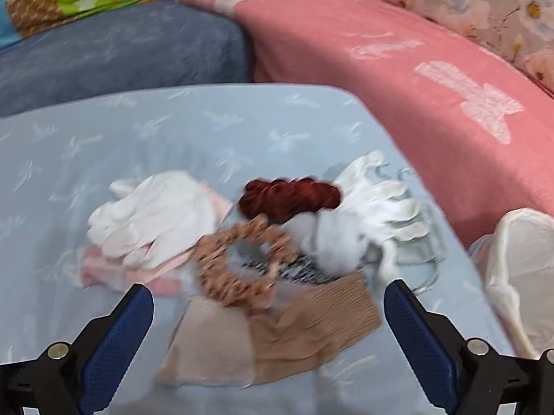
**Question:** How much is the width of the tan dotted scrunchie located at <224, 286>?
[1] 72 mm [2] 146 mm
**Answer:** 1

**Question:** Which object has the greater depth, the tan dotted scrunchie located at <224, 286> or the dark red scrunchie located at <280, 199>?
[1] the dark red scrunchie [2] the tan dotted scrunchie
**Answer:** 1

**Question:** Give the depth of the grey-blue cushion relative to the camera.
[1] 401 mm [2] 563 mm
**Answer:** 2

